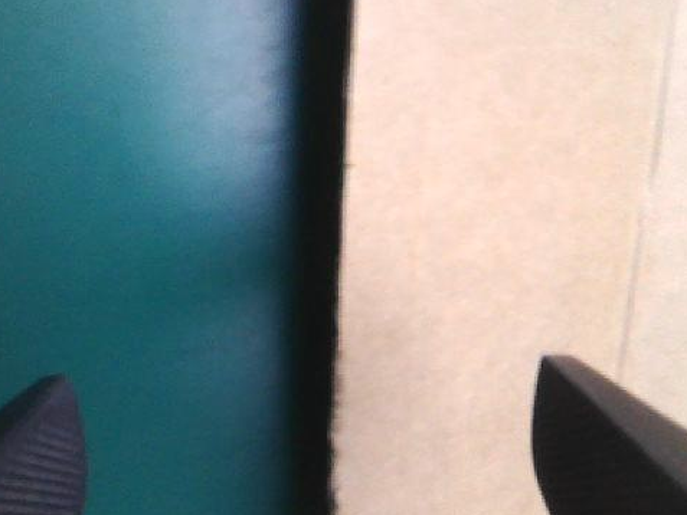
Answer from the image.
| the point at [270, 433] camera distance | 18.8 centimeters |
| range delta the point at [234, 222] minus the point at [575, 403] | 6.7 centimeters |
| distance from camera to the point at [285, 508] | 19.4 centimeters |
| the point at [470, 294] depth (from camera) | 19.2 centimeters |
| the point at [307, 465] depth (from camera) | 19.3 centimeters |
